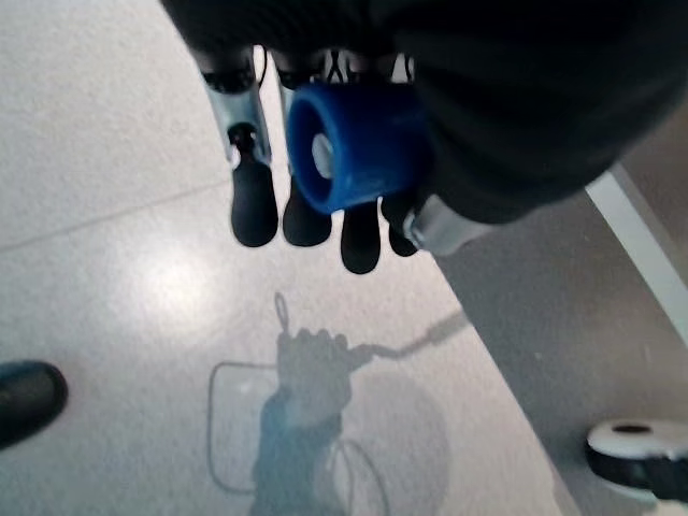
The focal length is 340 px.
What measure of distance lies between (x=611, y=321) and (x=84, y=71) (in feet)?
2.691

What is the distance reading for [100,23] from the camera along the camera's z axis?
45.0 centimetres

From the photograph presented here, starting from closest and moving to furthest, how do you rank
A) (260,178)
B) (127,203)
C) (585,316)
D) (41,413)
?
(260,178), (41,413), (127,203), (585,316)

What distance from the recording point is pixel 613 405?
47.2 centimetres

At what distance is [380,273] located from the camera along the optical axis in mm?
442

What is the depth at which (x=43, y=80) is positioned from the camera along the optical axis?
0.404m

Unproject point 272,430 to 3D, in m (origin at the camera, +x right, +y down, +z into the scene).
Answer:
(-0.081, 0.161, 0.353)

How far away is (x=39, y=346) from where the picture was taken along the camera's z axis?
32.3 centimetres

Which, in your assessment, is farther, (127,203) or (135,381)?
(127,203)

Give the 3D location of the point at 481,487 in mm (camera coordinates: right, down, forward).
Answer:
(154, 244, 390)

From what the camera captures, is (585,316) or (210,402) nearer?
(210,402)

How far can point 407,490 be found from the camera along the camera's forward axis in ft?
1.209

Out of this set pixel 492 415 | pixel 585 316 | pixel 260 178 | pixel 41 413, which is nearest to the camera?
pixel 260 178

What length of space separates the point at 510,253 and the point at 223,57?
0.507 metres

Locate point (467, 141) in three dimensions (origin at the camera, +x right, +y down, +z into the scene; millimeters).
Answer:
(24, -27, 67)

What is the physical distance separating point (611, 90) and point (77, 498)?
1.432 ft

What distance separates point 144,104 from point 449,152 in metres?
0.497

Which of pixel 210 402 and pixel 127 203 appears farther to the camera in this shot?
pixel 127 203

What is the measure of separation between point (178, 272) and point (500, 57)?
15.42 inches

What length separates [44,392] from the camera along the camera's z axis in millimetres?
301

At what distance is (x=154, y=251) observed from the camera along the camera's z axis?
378 millimetres

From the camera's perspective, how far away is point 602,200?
0.375 meters

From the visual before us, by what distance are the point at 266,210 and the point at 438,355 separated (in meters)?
0.362
